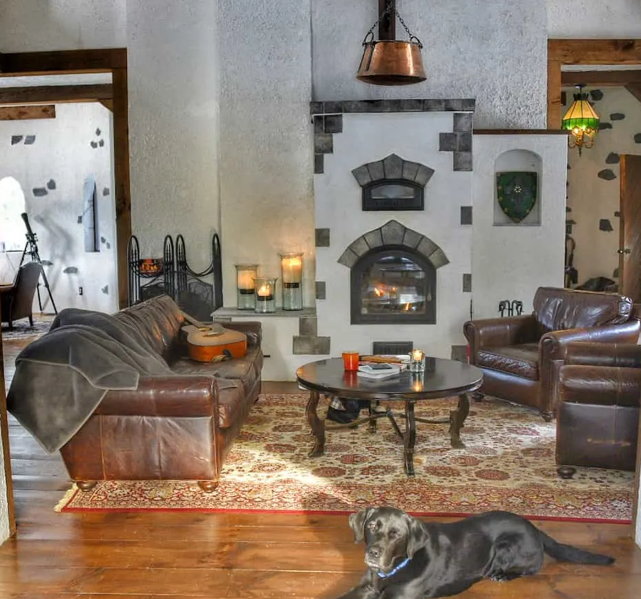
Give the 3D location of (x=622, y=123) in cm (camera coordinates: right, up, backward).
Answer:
(380, 223, -1013)

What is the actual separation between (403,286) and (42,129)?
7005 mm

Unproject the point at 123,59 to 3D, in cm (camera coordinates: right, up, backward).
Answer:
(-181, 221, -747)

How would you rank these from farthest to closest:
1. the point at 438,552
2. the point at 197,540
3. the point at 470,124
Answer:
the point at 470,124, the point at 197,540, the point at 438,552

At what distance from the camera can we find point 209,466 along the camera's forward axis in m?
3.68

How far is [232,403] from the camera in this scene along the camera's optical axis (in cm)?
396

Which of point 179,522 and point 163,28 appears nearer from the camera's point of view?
point 179,522

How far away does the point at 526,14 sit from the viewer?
6.97 metres

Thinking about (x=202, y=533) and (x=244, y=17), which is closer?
(x=202, y=533)

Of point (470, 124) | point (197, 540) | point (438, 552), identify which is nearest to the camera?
point (438, 552)

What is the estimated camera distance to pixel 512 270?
7.06 meters

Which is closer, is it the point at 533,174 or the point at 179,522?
the point at 179,522

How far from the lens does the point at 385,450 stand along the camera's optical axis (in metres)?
4.45

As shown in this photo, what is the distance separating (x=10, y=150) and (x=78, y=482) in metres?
8.83

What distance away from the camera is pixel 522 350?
5.36m

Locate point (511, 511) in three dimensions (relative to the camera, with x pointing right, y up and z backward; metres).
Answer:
(0.84, -0.94, -3.54)

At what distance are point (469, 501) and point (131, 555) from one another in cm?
150

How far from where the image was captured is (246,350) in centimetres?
534

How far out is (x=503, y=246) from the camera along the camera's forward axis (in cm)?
704

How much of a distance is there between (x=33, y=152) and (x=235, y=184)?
223 inches

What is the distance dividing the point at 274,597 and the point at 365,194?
4.15 metres

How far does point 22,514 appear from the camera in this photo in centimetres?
361

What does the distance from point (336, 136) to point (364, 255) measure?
97cm
